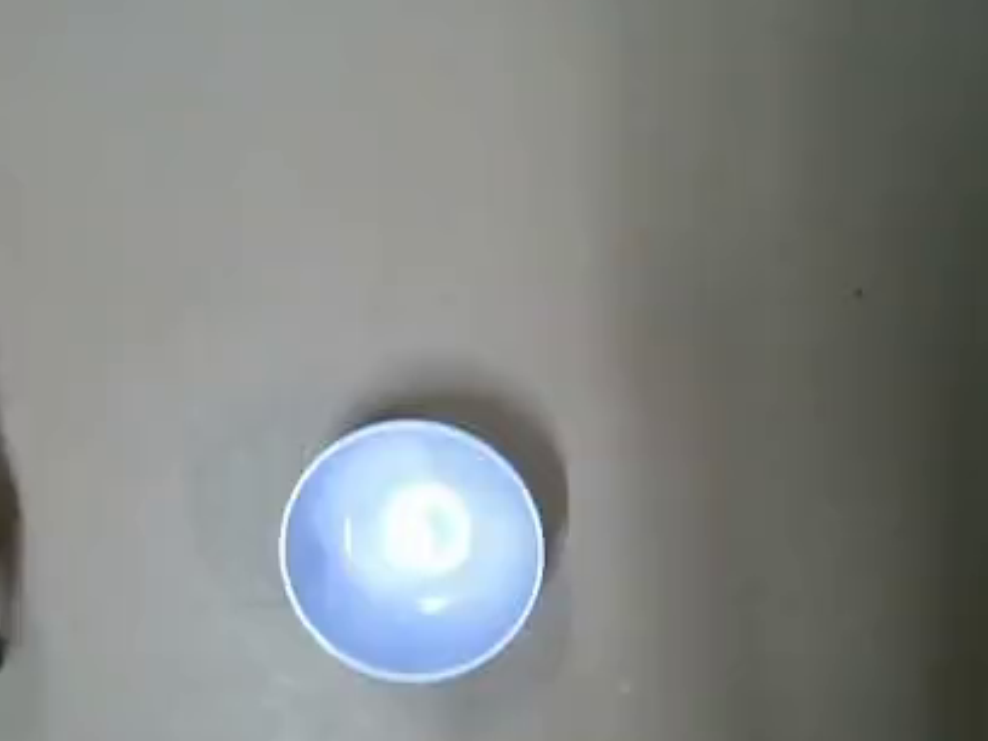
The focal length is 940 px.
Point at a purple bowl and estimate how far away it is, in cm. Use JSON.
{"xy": [412, 548], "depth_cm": 52.3}
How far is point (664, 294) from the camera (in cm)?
50.7
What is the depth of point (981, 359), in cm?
50.9
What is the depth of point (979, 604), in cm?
53.2
